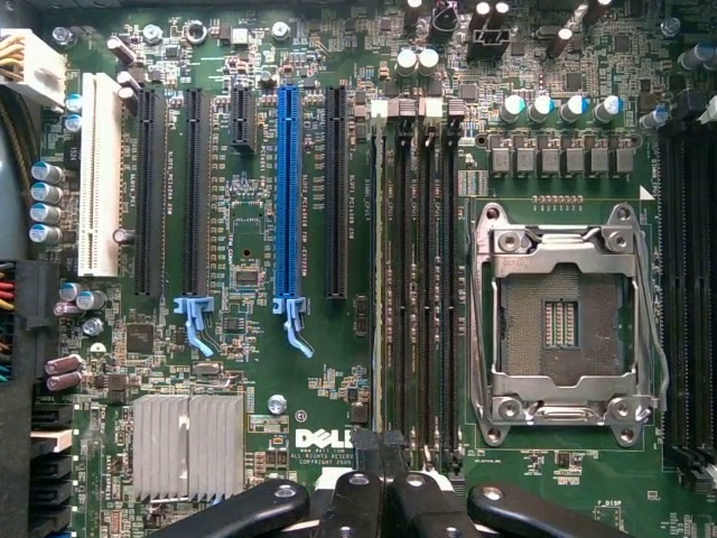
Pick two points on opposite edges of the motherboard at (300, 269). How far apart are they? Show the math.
Real size ≈ 26.8 cm
Edges: (59, 269), (679, 269)
Size in pixels = 679 - 59 = 620 px
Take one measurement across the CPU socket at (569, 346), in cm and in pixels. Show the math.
Real size ≈ 8.4 cm
Edges: (569, 225), (569, 425)
Size in pixels = 425 - 225 = 200 px
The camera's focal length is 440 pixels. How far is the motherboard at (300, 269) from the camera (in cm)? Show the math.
Distance = focal length · real size / size in pixels = 440 · 26.8 / 620 = 19.0 cm
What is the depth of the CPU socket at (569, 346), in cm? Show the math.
Distance = focal length · real size / size in pixels = 440 · 8.4 / 200 = 18.5 cm
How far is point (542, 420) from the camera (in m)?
0.183
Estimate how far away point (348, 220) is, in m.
0.194
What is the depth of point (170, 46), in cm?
19.9
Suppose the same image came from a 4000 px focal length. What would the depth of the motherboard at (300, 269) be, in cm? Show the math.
Distance = focal length · real size / size in pixels = 4000 · 26.8 / 620 = 172.9 cm
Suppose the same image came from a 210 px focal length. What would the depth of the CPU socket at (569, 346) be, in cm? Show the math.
Distance = focal length · real size / size in pixels = 210 · 8.4 / 200 = 8.8 cm
